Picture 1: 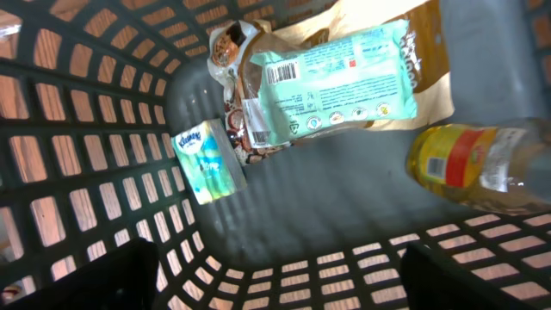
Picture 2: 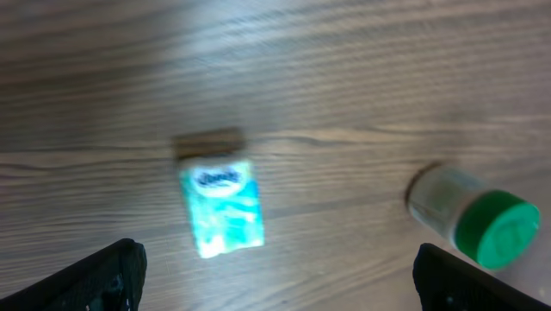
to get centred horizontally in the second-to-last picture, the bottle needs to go left.
